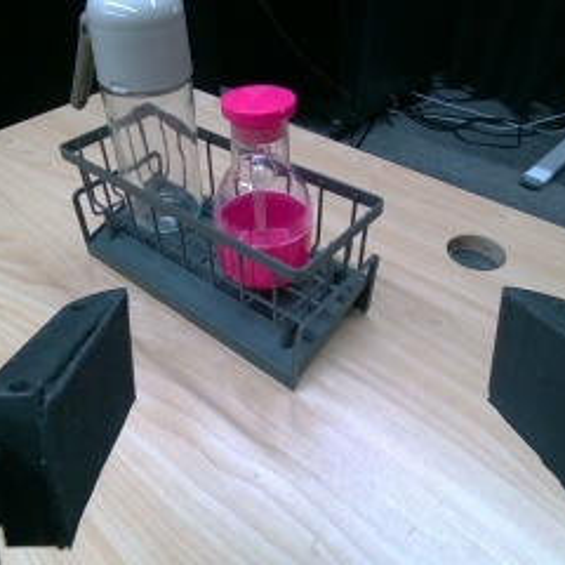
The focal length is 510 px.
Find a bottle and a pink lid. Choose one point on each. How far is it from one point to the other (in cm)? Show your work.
Bottle: pixel (137, 29), depth ≈ 29.1 cm
Pink lid: pixel (257, 104), depth ≈ 28.0 cm
Difference across the image ≈ 8.3 cm
Depth difference = 29.1 − 28.0 = 1.1 cm
Total distance = √(difference across the image² + depth difference²) = √(8.3² + 1.1²) = 8.4 cm
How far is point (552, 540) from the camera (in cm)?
26.7
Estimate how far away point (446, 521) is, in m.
0.276
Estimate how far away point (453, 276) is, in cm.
42.1
